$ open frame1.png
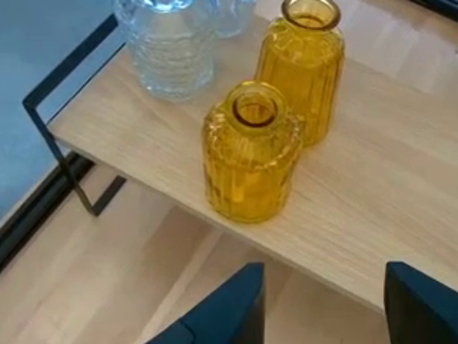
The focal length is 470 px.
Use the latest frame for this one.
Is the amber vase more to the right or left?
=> right
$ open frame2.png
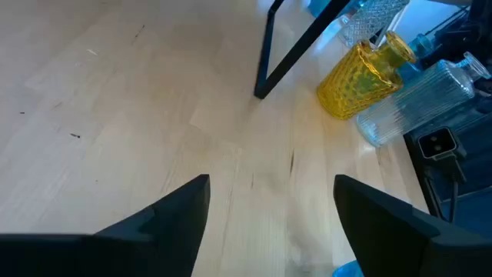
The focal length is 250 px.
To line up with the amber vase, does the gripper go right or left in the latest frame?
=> right
